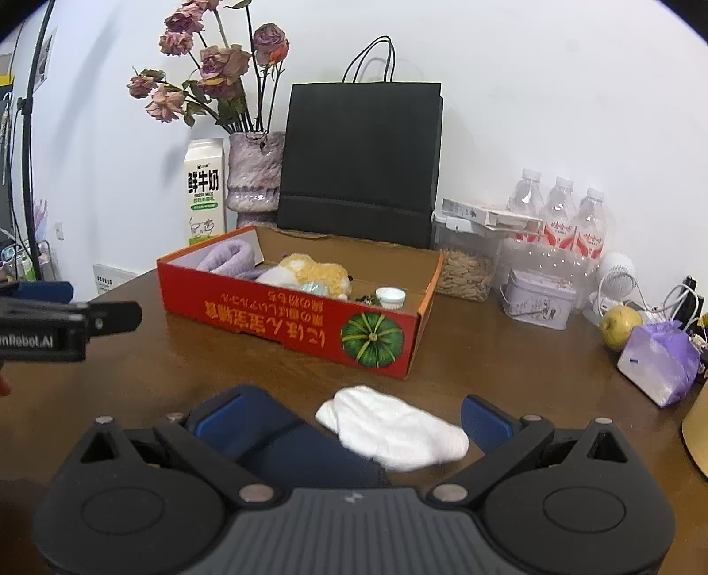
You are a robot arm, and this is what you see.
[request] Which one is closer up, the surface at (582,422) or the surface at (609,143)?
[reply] surface at (582,422)
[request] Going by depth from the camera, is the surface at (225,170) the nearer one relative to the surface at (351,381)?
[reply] nope
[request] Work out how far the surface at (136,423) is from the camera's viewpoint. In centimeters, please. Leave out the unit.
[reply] 21.8
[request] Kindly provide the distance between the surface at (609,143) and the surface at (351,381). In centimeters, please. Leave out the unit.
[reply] 58.8
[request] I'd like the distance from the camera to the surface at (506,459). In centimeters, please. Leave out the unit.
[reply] 6.6
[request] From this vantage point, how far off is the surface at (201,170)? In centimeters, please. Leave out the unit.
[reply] 49.6
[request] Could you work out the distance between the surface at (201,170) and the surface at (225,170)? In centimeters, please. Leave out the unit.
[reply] 4.8
